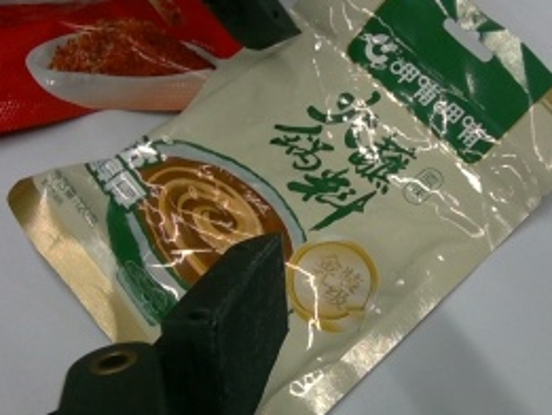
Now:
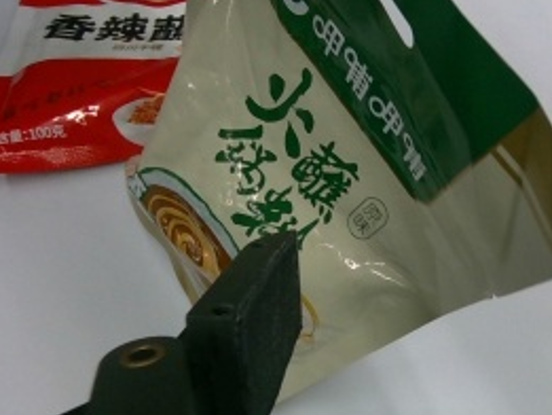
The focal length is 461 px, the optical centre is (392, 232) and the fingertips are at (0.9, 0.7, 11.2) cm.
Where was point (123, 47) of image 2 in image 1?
out of view
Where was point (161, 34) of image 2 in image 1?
out of view
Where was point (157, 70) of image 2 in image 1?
[81, 9]
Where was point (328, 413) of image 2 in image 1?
out of view
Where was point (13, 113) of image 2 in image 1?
out of view
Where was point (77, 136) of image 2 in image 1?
out of view
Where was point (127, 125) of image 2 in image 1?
[48, 73]
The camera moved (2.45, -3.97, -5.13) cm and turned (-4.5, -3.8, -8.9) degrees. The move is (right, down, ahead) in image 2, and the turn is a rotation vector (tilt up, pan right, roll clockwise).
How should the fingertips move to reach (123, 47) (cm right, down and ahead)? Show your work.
Same point in image 1: out of view, so can't triangulate
Depth by eye ≈ 25.0 cm
Right of the camera = (x − centre x) × depth ÷ focal length = (123 − 392) × 25.0 ÷ 461 = -14.6 cm
Down from the camera = (y − centre y) × depth ÷ focal length = (47 − 232) × 25.0 ÷ 461 = -10.0 cm
Offset = (right, down, depth) − fingertips = (-14.6, -10.0, 25.0) − (0.9, 0.7, 11.2) = (-15.5, -10.7, 13.8) cm
Would the fingertips close on that exact spot? no
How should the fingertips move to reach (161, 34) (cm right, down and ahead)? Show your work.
Same point in image 1: out of view, so can't triangulate
Depth by eye ≈ 26.1 cm
Right of the camera ≈ -13.2 cm
Down from the camera ≈ -11.3 cm
Offset = (right, down, depth) − fingertips = (-13.2, -11.3, 26.1) − (0.9, 0.7, 11.2) = (-14.1, -12.0, 14.9) cm
Would the fingertips close on that exact spot? no
